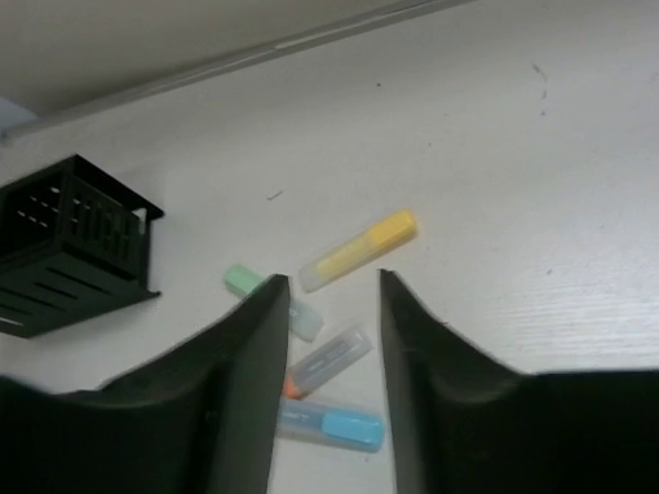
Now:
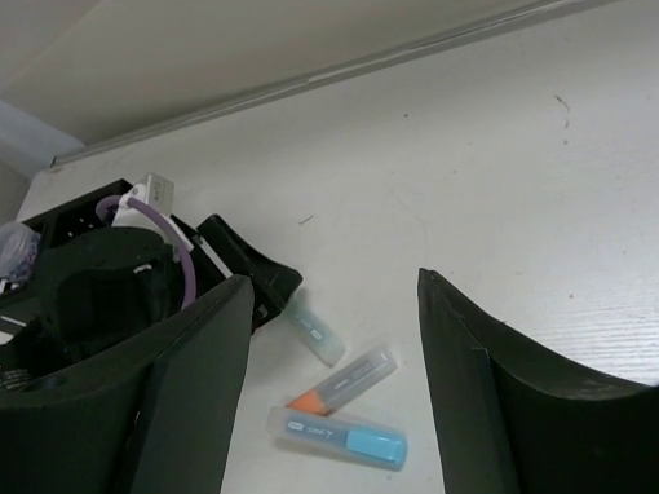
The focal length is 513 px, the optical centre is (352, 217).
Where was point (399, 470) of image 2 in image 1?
[377, 451]
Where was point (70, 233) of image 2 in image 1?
[21, 212]
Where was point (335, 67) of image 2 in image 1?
[303, 34]
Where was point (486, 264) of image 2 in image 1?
[463, 240]
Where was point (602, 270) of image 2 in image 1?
[580, 246]
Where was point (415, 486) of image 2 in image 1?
hidden
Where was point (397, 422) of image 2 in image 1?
[373, 403]
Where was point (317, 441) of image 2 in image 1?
[291, 425]
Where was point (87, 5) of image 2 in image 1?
out of view
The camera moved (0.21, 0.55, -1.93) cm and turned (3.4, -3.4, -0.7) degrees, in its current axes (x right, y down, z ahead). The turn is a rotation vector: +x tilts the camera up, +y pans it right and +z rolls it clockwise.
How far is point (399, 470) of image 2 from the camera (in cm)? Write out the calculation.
Same point in image 1: (377, 451)
Lens distortion: small
Without the rotation = (377, 451) rotated by (-3.4, 3.4, 0.7) degrees = (406, 491)
Disparity in y = 491 − 470 = 21 px
Pixels from centre = 491 − 217 = 274 px
Depth = (focal length × move down − pixels from centre × move ahead) / disparity = (513 × 0.55 − 274 × (-1.93)) / 21 = (282.15 − (-528.82)) / 21 = 810.97 / 21 = 38.6 cm
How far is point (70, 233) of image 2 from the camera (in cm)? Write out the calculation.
Same point in image 1: (21, 212)
Lens distortion: small
Without the rotation = (21, 212) rotated by (-3.4, 3.4, 0.7) degrees = (62, 238)
Disparity in x = 62 − 70 = -8 px, too small to triangulate
Depth by eye ≈ 53.6 cm
